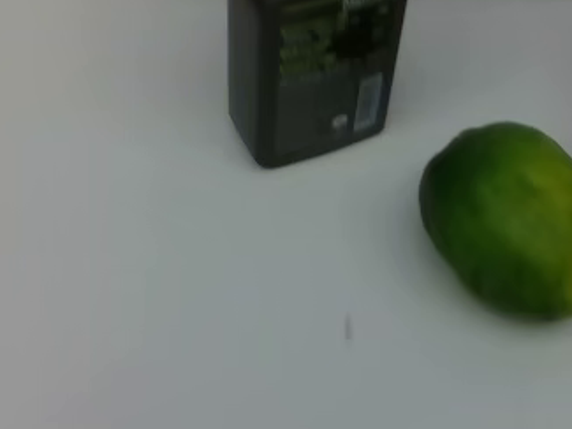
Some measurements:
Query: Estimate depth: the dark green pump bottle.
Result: I can't find the dark green pump bottle in this picture.
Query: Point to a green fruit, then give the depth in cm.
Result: <513, 222>, 32.7 cm
